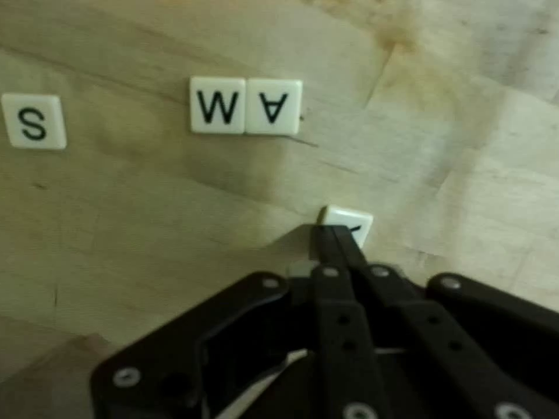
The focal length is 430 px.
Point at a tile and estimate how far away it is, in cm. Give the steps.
Position in the image: (34, 115)
Opposite edges: (5, 120), (64, 122)
Span in pixels = √((64 - 5)² + (122 - 120)²) = 59 px
Actual span ≈ 2.0 cm
Distance from the camera = focal length · actual span / span in pixels = 430 · 2.0 / 59 = 14.6 cm
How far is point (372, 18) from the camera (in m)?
0.14
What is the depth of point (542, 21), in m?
0.14
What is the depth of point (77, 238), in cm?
17.6
